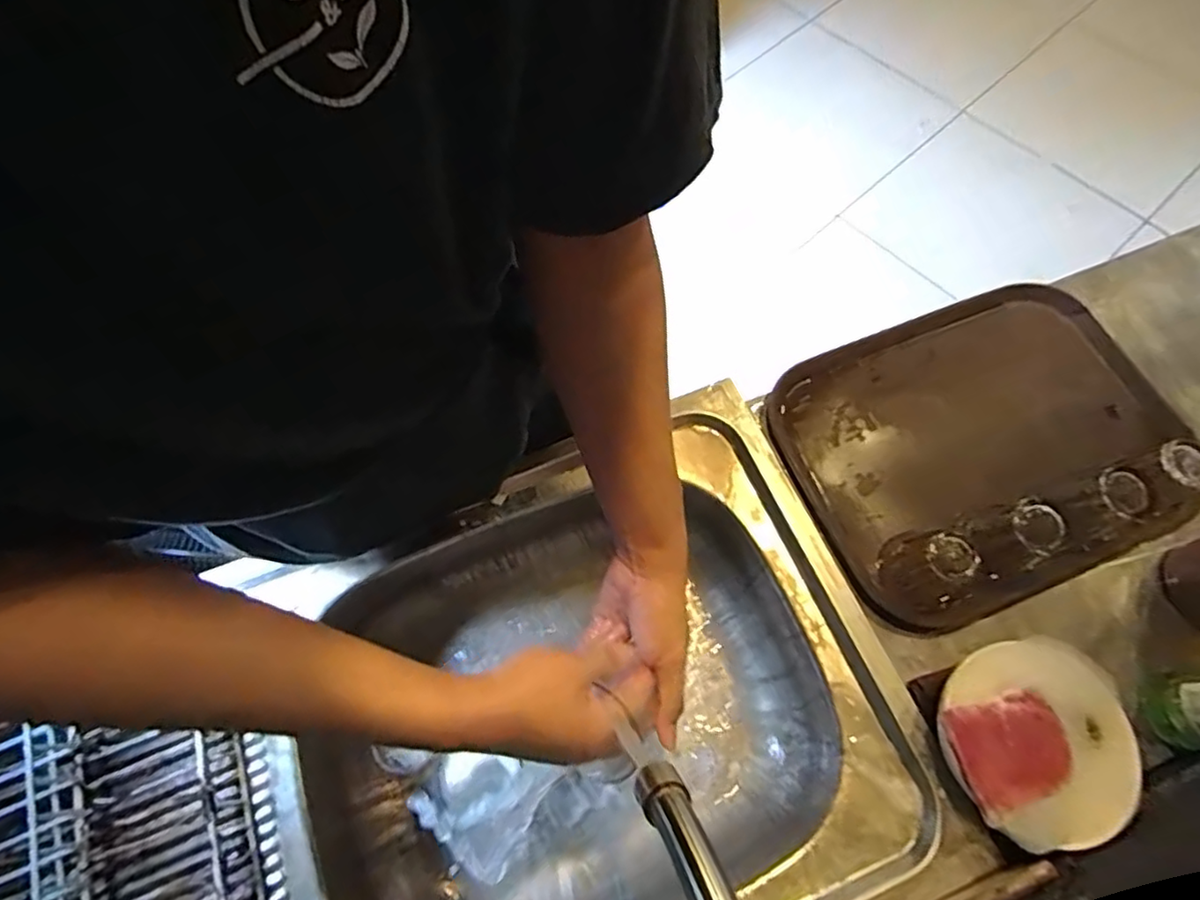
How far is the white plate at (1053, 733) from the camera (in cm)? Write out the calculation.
Opposite edges: (1040, 636), (1040, 855)
True size ≈ 17.8 cm
Size in pixels = 855 − 636 = 219 px
Focal length ≈ 630 px
Distance from the camera = focal length × true size ÷ size in pixels = 630 × 17.8 ÷ 219 = 51.2 cm
